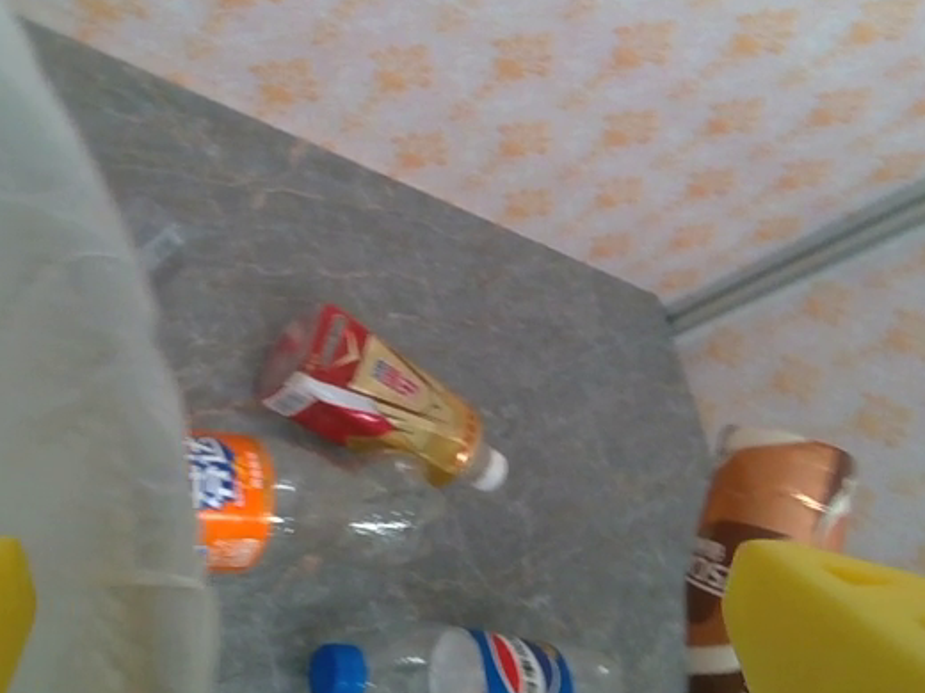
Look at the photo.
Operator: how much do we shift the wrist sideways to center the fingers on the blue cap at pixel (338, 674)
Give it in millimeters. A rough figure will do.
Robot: left: 19
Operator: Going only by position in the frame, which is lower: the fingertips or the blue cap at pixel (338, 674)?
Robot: the blue cap at pixel (338, 674)
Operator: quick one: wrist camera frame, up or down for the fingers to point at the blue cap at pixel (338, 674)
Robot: down
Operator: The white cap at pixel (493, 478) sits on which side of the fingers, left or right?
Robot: right
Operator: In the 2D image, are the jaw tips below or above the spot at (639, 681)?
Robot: above
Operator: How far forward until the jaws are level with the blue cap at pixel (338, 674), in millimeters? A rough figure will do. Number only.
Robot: 170
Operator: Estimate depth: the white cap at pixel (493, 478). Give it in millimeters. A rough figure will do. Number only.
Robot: 492
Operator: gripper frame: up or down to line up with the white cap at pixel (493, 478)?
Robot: down
